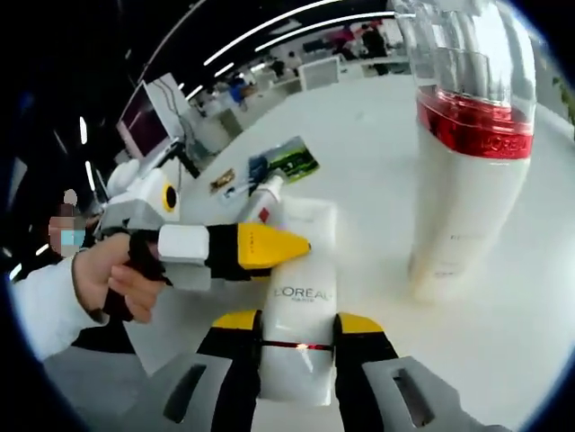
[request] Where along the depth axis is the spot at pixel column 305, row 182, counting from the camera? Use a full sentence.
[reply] The camera sees the spot at pixel column 305, row 182 at a depth of 25.6 cm.
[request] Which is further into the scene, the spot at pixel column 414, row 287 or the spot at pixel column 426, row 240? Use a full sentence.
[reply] Between the spot at pixel column 414, row 287 and the spot at pixel column 426, row 240, the greater distance from the camera belongs to the spot at pixel column 414, row 287.
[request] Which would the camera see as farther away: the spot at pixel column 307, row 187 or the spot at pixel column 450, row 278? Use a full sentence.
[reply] From the camera's viewpoint, the farther of the spot at pixel column 307, row 187 and the spot at pixel column 450, row 278 is the spot at pixel column 307, row 187.
